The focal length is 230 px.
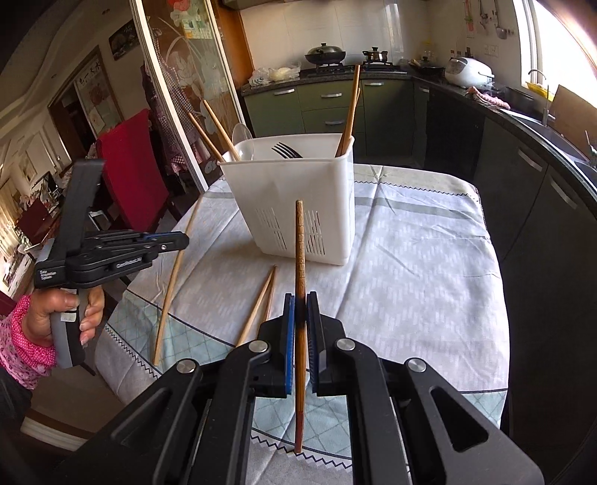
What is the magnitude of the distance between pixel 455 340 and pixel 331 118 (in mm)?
1708

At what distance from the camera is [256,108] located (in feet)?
4.899

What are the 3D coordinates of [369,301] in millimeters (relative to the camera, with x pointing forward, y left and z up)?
(258, -86, -66)

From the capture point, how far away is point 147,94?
83.9cm

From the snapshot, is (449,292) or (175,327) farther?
(175,327)

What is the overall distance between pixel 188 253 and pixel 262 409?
0.293 metres

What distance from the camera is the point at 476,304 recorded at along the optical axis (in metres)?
0.215

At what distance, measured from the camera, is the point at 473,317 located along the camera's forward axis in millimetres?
206

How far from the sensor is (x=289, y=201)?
24.0 cm

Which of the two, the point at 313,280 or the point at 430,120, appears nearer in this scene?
the point at 313,280

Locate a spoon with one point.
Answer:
[243, 137]

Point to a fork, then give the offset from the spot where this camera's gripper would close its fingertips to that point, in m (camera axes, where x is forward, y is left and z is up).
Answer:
(286, 150), offset (0.124, 0.014, 0.149)

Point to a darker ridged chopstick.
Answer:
(299, 239)

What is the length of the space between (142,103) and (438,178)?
9.768 feet

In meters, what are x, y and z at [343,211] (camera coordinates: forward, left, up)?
(0.230, -0.048, 0.035)

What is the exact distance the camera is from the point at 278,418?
0.608 feet

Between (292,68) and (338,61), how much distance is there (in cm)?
37.9

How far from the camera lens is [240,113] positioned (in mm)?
1434

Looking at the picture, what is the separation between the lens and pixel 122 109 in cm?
184.0

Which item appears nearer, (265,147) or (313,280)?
(265,147)

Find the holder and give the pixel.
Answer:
(295,202)

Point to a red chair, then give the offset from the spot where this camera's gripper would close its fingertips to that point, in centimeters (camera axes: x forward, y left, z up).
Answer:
(129, 168), offset (70.7, 79.9, 40.8)
